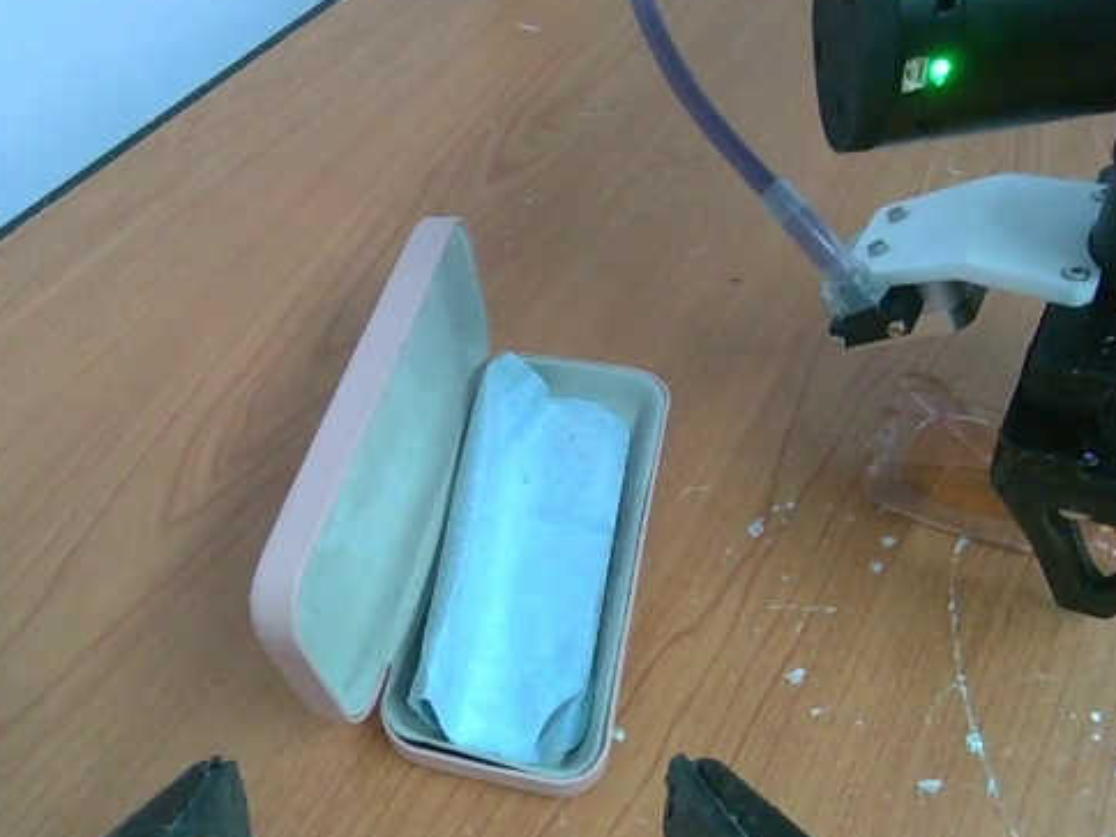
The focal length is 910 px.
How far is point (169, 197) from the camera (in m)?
0.463
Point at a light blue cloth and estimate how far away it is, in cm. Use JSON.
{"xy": [503, 679], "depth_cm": 28.1}
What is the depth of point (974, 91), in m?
0.183
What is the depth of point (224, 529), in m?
0.332
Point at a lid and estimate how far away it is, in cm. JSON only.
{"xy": [340, 598], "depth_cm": 24.3}
